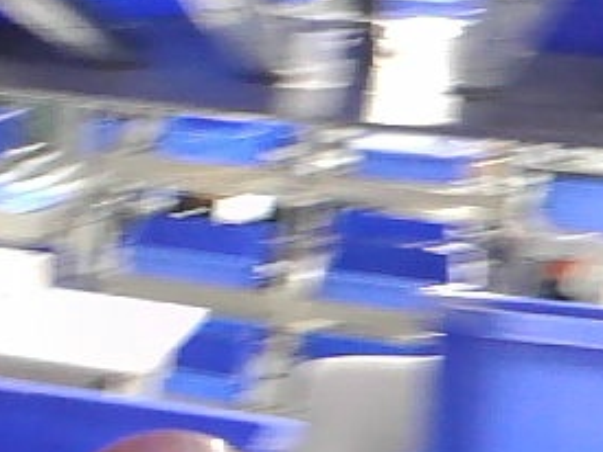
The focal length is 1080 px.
Estimate depth: the spot at (540, 38).
approximately 34.6 in
How far is the spot at (450, 446) from where the picture was taken?
approximately 23.5 in
Depth to the spot at (308, 113), please.
approximately 37.7 in
depth from camera for the spot at (498, 14)
approximately 30.4 in
how far between the spot at (327, 446) and the spot at (358, 407)
approximately 3.5 in
